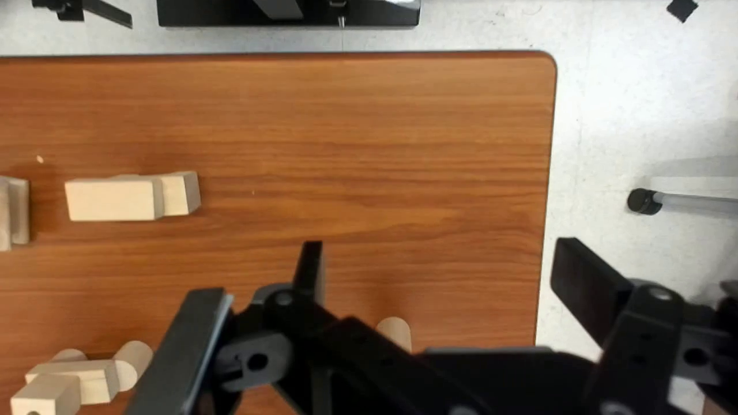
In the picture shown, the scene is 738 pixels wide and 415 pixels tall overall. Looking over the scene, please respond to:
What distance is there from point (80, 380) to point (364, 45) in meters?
0.924

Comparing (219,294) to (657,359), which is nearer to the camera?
(657,359)

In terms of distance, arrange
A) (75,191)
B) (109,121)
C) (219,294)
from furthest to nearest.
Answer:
(109,121) > (75,191) > (219,294)

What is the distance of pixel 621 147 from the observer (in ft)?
3.662

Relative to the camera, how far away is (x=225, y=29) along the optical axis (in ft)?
3.372

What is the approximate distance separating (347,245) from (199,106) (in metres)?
0.160

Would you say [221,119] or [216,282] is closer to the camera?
[221,119]

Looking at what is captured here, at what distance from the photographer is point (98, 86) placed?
12.69 inches

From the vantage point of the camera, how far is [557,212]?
3.814ft

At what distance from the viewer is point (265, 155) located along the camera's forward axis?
337mm

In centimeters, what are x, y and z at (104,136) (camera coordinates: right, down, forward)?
(-20.8, -5.7, 33.1)

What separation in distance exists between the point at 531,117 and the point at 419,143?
0.299 feet

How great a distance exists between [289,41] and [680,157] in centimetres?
105.8

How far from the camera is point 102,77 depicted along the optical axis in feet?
1.053

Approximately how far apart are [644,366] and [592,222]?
1224 millimetres

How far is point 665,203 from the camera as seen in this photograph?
1.064m

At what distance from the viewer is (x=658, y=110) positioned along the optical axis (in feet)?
3.591

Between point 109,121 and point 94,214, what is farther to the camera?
point 109,121

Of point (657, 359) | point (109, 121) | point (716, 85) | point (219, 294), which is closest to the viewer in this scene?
point (657, 359)

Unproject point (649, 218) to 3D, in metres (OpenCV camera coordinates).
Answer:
(0.766, 0.026, 1.163)

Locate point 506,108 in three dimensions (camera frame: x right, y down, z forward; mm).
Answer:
(107, -79, 333)

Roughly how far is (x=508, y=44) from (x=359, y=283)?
35.82 inches

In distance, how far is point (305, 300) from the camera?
114mm
